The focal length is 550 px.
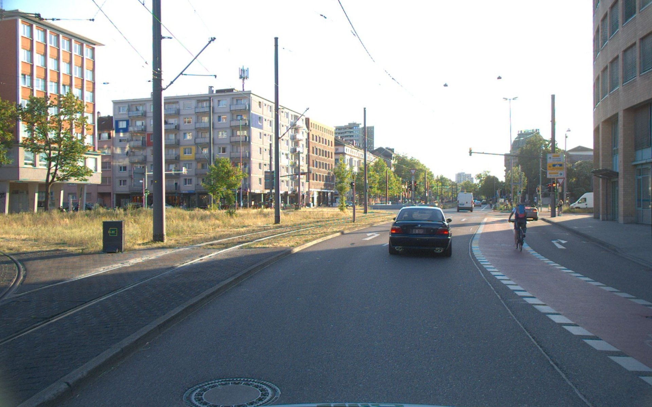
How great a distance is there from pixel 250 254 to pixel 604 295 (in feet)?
29.7

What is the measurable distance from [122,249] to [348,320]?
35.1 ft

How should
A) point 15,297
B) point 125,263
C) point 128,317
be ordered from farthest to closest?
point 125,263
point 15,297
point 128,317

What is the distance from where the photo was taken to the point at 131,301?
837 cm

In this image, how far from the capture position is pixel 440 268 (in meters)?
13.2

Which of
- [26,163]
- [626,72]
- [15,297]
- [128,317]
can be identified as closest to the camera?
[128,317]

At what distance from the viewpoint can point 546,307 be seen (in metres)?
8.29

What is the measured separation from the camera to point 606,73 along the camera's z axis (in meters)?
39.0

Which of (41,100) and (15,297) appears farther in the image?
(41,100)

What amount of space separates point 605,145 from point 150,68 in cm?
3354

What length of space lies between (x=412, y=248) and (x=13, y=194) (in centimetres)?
6997

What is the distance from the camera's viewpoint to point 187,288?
920 centimetres

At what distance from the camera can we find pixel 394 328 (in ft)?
22.5

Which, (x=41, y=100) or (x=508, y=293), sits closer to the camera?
(x=508, y=293)

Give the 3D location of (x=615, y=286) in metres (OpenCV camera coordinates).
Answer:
(5.58, 1.61, 10.79)

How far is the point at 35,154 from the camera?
61317 mm

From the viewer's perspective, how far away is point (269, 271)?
1206 centimetres

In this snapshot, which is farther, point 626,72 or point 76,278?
point 626,72

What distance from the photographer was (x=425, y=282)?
10731 mm

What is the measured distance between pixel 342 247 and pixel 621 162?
80.1 ft

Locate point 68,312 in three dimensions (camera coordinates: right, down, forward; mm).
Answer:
(-3650, 1492, 7602)

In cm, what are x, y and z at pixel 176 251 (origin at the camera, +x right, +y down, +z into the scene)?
(-482, 152, 1709)

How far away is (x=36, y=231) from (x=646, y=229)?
29.1 meters
